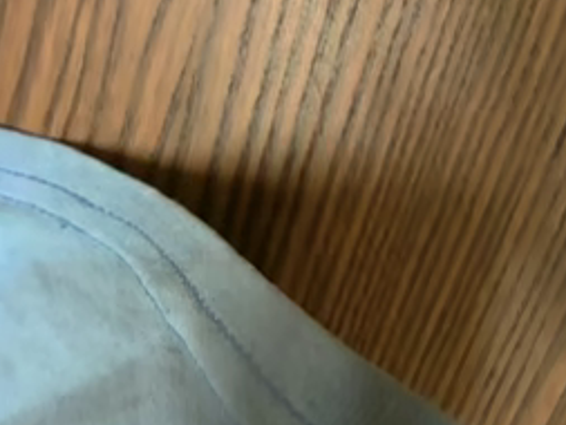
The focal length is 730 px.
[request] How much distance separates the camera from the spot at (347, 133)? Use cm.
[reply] ~14.4 cm.
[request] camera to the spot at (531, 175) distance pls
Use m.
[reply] ~0.137 m.
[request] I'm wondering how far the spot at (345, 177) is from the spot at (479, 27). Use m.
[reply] ~0.039 m.
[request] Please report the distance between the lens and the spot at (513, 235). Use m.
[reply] ~0.142 m.
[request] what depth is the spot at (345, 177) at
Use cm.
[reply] ~14.7 cm.
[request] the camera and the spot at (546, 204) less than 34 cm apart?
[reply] Yes.
